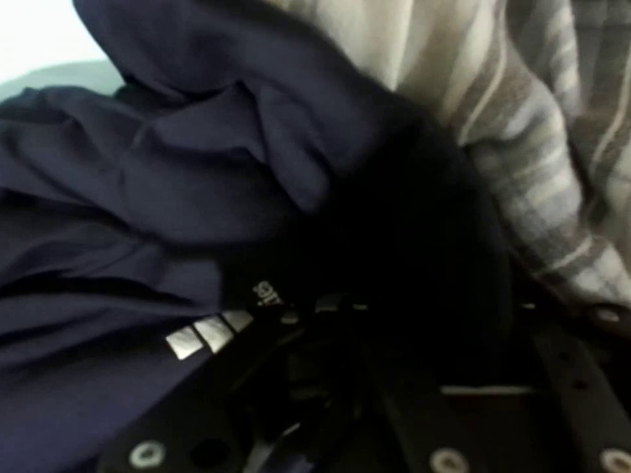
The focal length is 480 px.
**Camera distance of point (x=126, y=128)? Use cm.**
17.5

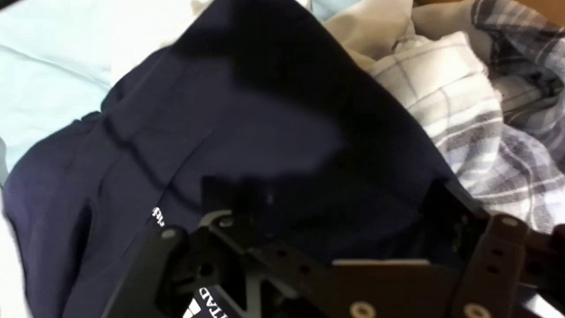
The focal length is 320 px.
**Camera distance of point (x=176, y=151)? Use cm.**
16.3

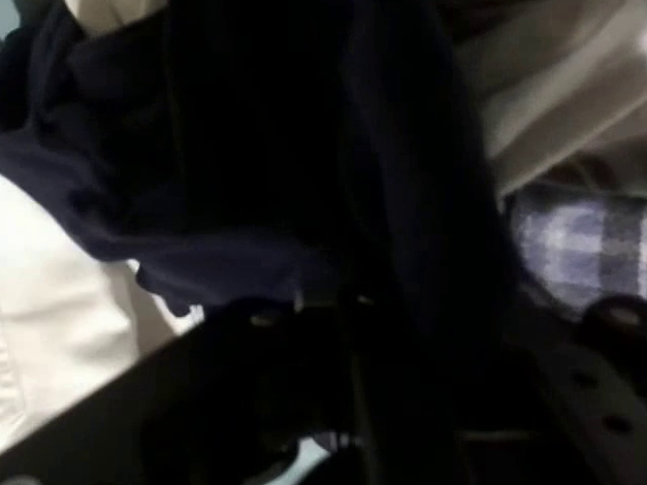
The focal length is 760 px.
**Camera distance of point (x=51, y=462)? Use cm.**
8.9

